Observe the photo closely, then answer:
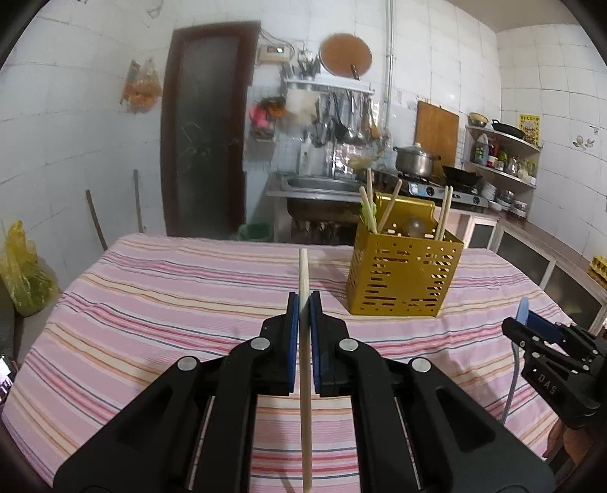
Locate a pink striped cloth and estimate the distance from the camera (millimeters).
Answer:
[171,288], 323 millimeters

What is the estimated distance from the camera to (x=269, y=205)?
1.603 meters

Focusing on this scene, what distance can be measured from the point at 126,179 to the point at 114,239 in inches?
17.03

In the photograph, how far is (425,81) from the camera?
1304 millimetres

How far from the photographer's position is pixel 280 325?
0.288ft

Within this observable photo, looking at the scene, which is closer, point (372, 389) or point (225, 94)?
point (372, 389)

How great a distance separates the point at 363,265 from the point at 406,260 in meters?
0.060

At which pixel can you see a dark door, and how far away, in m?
[205, 133], 1.368 m

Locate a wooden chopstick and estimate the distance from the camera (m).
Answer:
(304, 273), 0.132 m

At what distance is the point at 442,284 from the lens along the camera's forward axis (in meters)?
0.302

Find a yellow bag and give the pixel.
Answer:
[21, 273]

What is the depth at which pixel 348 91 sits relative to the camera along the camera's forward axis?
1287mm

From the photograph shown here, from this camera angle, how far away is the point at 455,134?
147.1cm

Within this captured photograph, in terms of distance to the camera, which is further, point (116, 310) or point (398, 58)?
point (398, 58)

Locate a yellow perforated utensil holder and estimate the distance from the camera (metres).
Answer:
[402,277], 0.299 metres

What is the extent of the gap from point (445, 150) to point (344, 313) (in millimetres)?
1808

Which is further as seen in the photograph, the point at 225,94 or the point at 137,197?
the point at 137,197

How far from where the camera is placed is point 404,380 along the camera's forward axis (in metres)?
0.062

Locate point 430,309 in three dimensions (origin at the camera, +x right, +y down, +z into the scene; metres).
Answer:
(0.200, 0.106, 0.320)

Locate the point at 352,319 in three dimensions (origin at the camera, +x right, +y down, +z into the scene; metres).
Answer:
(0.069, 0.109, 0.313)

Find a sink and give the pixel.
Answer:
[315, 186]

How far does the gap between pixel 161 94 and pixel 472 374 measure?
1973 millimetres

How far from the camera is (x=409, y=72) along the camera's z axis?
127.2cm
